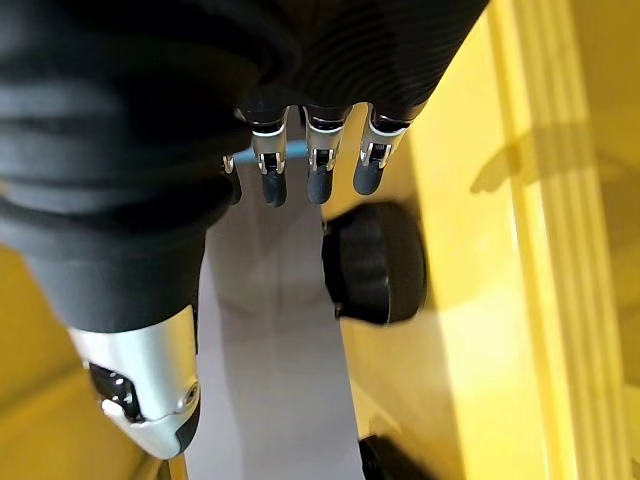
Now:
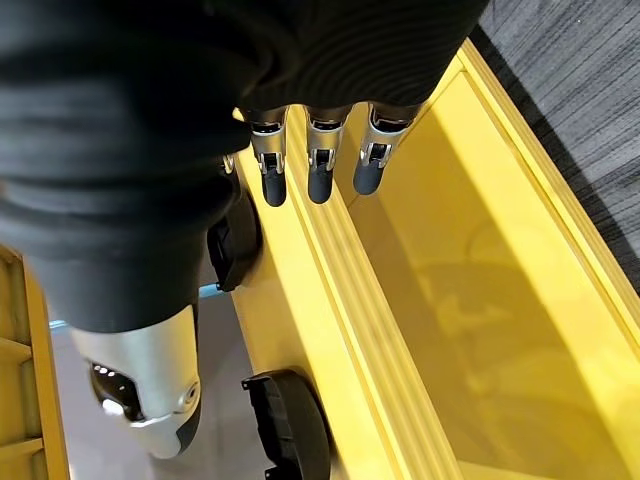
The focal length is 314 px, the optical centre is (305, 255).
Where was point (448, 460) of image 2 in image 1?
[610, 315]
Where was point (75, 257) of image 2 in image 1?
on the gripper
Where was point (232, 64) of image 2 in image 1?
on the gripper
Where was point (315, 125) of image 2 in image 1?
on the gripper
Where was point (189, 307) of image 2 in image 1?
on the gripper
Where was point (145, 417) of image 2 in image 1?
on the gripper
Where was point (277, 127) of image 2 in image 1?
on the gripper
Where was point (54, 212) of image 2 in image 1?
on the gripper
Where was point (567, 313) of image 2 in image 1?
out of view
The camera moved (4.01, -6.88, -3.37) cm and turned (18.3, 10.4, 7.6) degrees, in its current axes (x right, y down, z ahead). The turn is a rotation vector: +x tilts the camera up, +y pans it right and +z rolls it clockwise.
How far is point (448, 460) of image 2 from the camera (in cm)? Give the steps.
Same point in image 1: (610, 315)
Lens distortion: small
Corrected for the turn = (610, 315) rotated by (-18.3, -10.4, -7.6) degrees = (546, 374)
Shift in x = 546 - 448 = 98 px
Pixels from centre = 546 - 305 = 241 px
Depth = (focal length × move right - pixels from centre × move ahead) / shift = (314 × 4.01 - 241 × (-3.37)) / 98 = (1259.14 - (-812.17)) / 98 = 2071.31 / 98 = 21.1 cm
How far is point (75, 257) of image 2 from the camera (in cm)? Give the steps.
Same point in image 1: it moves with the camera, so can't triangulate
Depth by eye ≈ 5.3 cm
